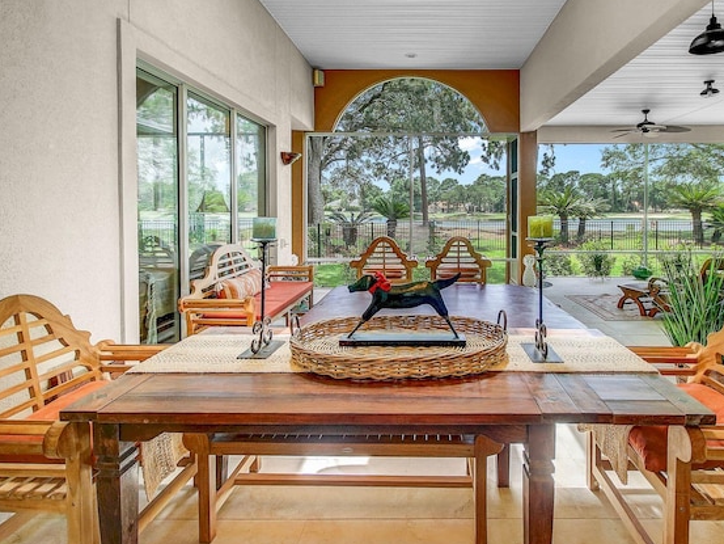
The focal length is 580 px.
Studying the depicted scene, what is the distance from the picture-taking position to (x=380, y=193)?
297 inches

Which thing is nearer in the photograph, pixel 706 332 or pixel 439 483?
pixel 439 483

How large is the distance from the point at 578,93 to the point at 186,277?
3622 mm

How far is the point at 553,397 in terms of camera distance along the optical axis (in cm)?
141

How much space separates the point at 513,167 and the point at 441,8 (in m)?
2.79

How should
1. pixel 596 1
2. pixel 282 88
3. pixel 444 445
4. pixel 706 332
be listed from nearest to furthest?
pixel 444 445, pixel 706 332, pixel 596 1, pixel 282 88

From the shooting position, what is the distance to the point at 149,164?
3.43 metres

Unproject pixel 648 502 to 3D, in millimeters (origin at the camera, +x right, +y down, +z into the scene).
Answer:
(1112, 893, 2222)

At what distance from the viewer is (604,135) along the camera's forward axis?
30.2 ft

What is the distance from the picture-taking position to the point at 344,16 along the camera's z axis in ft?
17.9

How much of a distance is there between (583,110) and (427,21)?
3573 millimetres

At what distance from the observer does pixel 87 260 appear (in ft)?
8.57

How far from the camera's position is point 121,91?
2.89 metres

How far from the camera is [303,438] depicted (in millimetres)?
1735

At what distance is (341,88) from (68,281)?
5452 mm

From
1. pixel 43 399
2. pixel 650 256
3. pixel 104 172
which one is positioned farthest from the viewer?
pixel 650 256

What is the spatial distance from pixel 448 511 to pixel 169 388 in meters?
1.21

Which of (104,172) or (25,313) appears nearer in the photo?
(25,313)

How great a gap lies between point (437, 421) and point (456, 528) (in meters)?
0.96

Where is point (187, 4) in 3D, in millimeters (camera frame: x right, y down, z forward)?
(-1088, -1670, 3614)

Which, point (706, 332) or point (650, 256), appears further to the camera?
point (650, 256)

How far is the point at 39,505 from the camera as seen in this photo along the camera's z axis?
59.9 inches

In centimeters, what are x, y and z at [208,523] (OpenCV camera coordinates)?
(-52, 86, 196)
